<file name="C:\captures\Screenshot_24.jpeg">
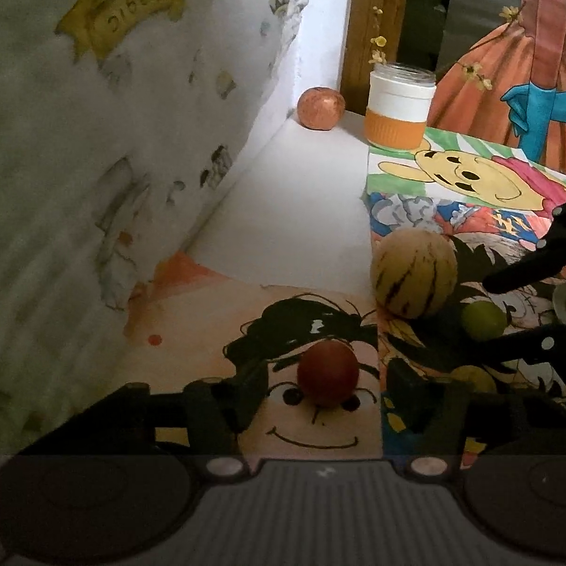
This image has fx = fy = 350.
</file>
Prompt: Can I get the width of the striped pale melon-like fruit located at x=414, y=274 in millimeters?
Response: 51

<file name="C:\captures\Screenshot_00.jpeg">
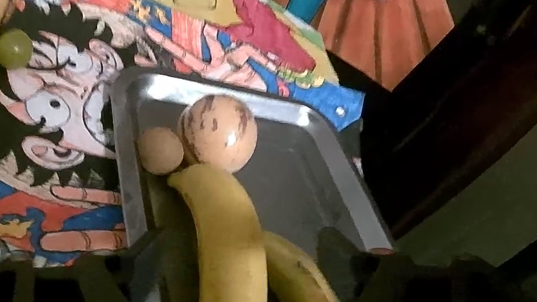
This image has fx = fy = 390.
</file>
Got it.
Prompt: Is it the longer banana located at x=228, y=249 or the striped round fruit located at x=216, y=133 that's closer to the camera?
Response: longer banana

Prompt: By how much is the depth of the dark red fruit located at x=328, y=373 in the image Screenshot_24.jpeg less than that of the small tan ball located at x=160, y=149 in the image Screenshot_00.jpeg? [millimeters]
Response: 72

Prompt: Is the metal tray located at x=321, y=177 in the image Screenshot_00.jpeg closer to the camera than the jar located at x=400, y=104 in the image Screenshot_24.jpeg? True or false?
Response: true

